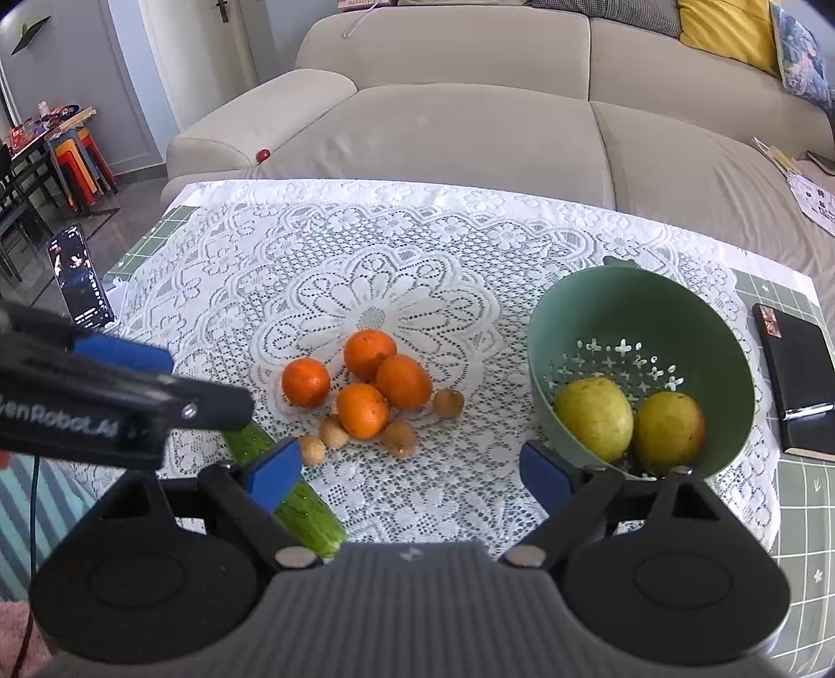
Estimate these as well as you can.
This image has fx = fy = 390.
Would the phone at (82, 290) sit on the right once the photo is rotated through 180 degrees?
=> Yes.
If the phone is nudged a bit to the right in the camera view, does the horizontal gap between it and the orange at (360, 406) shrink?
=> Yes.
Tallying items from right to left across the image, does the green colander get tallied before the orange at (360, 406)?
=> Yes.
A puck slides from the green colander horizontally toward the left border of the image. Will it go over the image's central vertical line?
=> Yes.
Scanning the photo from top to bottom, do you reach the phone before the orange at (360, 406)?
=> Yes.
